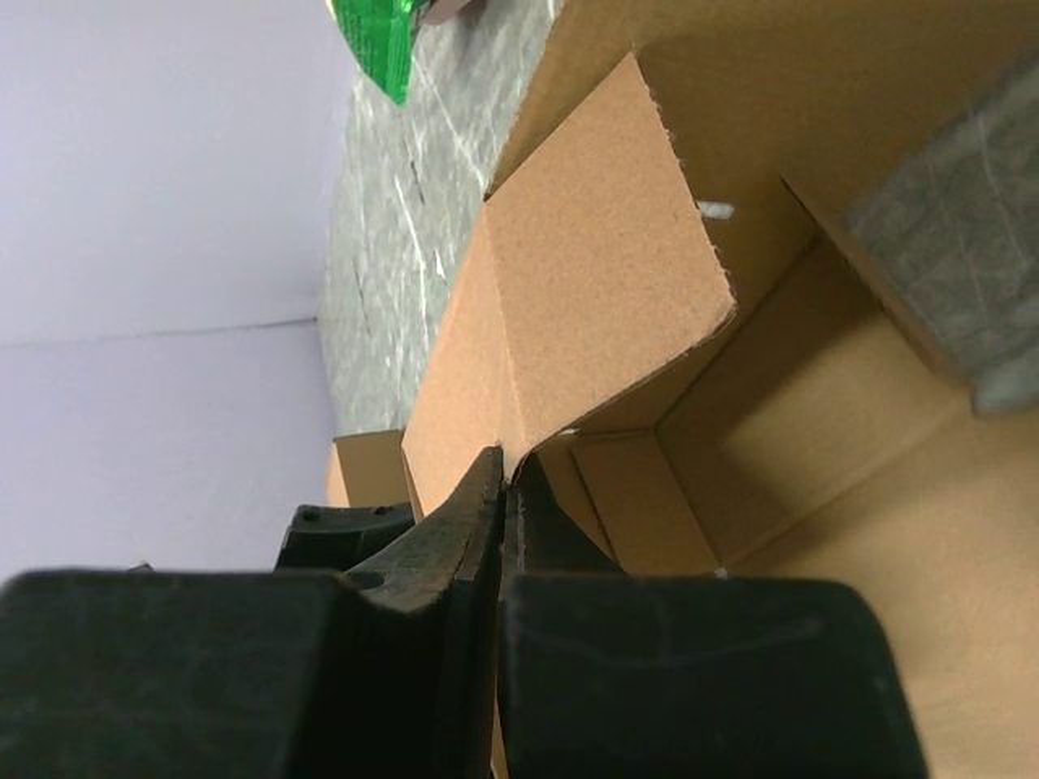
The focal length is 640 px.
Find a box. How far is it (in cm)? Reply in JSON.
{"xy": [737, 417], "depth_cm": 20.8}
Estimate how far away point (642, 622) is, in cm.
3.2
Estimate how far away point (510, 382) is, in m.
0.123
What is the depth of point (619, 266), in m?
0.099
